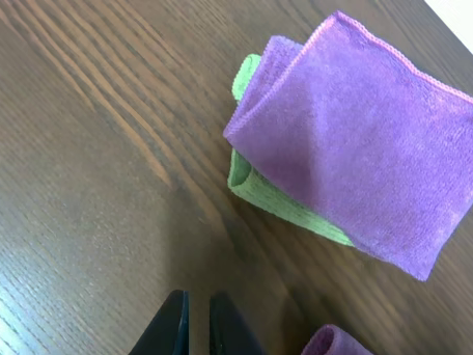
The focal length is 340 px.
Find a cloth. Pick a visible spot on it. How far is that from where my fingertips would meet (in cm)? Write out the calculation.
Where the fingertips would meet: pixel (193, 306), depth ~ 9.5 cm
Cloth: pixel (367, 139), depth ~ 22.2 cm
Forward = object depth - fingertip depth = 22.2 - 9.5 = 12.7 cm
Right of the fingertips ~ 11.4 cm
Down from the fingertips ~ -6.5 cm
Total distance = sqrt(forward**2 + right**2 + down**2) = sqrt(12.7**2 + 11.4**2 + (-6.5)**2) = 18.3 cm
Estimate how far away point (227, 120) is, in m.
0.26
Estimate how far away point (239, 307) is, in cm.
23.7
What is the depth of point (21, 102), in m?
0.22
